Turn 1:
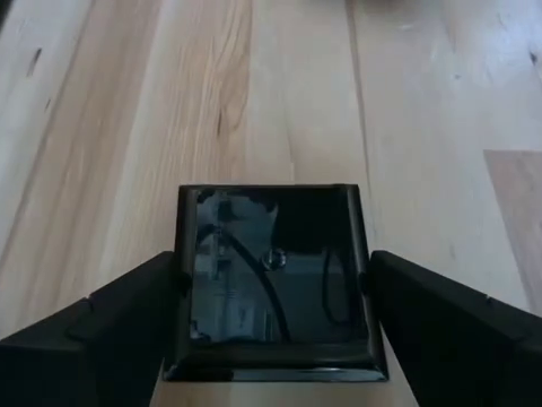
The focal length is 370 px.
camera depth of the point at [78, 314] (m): 0.064
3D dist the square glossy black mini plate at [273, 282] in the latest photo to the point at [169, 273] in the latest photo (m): 0.027
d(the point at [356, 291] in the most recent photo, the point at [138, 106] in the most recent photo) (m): 0.104
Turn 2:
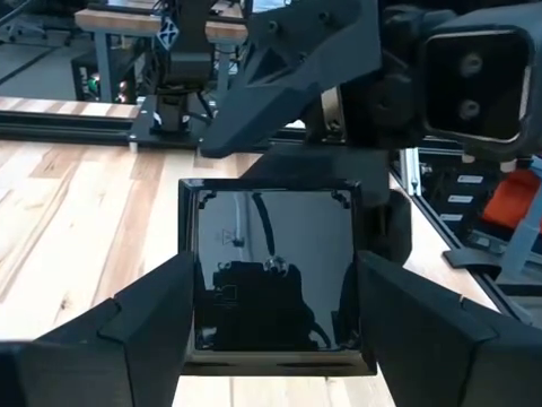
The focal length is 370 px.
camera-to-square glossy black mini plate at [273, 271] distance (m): 0.102
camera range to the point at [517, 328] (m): 0.065
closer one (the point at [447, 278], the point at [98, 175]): point at [447, 278]
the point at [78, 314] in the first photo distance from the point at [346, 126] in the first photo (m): 0.110
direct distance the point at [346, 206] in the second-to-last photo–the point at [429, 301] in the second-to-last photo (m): 0.035
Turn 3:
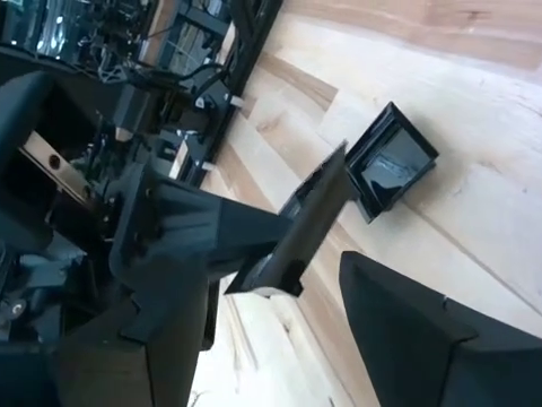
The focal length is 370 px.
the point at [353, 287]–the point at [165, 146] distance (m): 2.436
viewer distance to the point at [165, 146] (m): 2.388
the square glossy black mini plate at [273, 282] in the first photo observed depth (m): 0.095
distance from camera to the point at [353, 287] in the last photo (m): 0.097
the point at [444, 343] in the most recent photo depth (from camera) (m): 0.062
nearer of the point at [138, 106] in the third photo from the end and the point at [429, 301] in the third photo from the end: point at [429, 301] in the third photo from the end
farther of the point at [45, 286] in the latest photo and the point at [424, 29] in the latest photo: point at [424, 29] in the latest photo
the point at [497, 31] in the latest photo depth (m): 0.222
